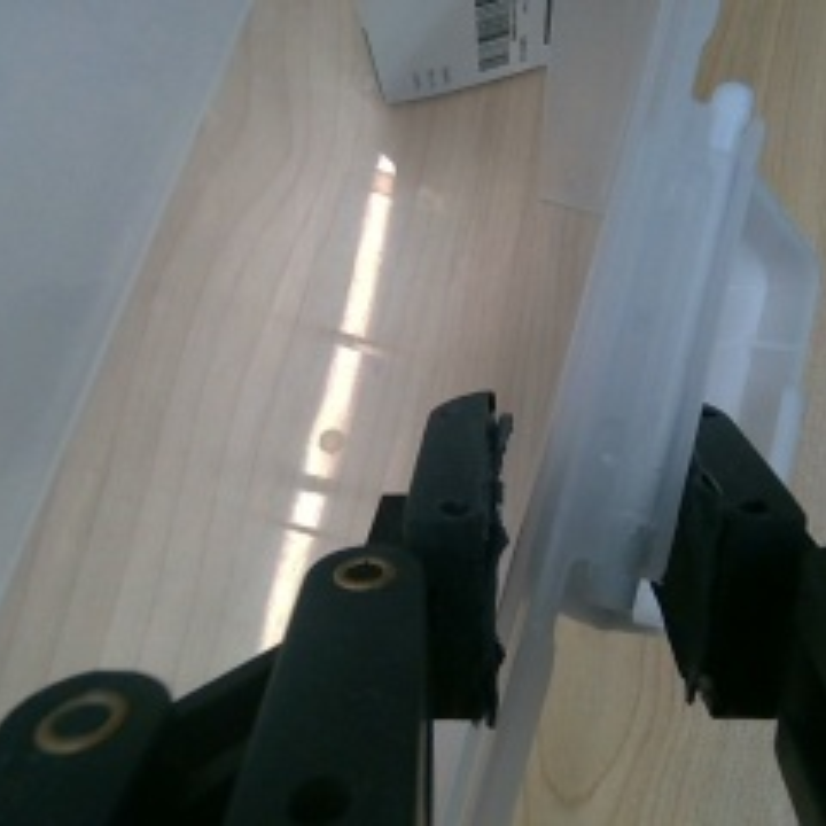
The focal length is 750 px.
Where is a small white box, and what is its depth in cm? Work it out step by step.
Location: (449, 43)
Edge pixels: (369, 51), (545, 51)
Size in pixels = 545 - 369 = 176 px
True size ≈ 4.6 cm
Depth = focal length × true size / size in pixels = 750 × 4.6 / 176 = 19.6 cm
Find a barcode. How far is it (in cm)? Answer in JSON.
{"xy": [493, 36], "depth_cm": 18.6}
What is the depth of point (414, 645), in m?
0.06
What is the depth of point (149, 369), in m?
0.18
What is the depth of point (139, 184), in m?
0.19
